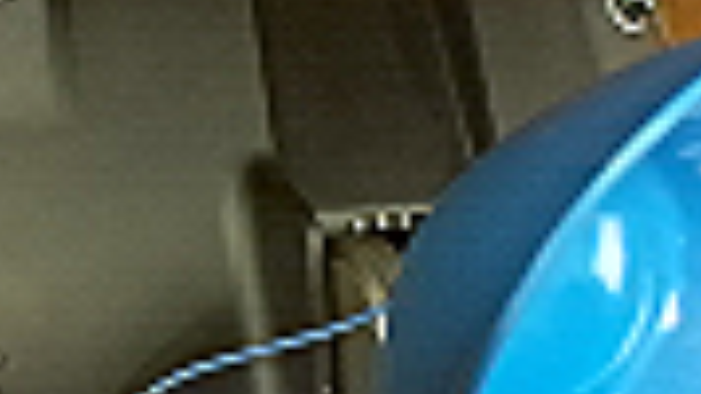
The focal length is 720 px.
**Question:** How far is pixel (19, 271) beyond pixel (523, 342) as seen from the camera, in centimeters? Leave out the unit.
**Answer:** 19.0

**Question:** Checking: how far is pixel (634, 216) from my camera right now, in centimeters? Leave out the unit.
**Answer:** 18.3

**Question:** Estimate depth: pixel (35, 342). Use centimeters. Leave out the unit.
**Answer:** 36.8

**Question:** between pixel (224, 185) and pixel (389, 66) which is further from camera
**Answer:** pixel (389, 66)

**Question:** How far from pixel (19, 271) is pixel (224, 185), in centimeters? Leave out the unit.
**Answer:** 12.9

**Question:** Pixel (224, 177) and pixel (389, 66): distance, in centimeters? Leave out the unit.
**Answer:** 19.3

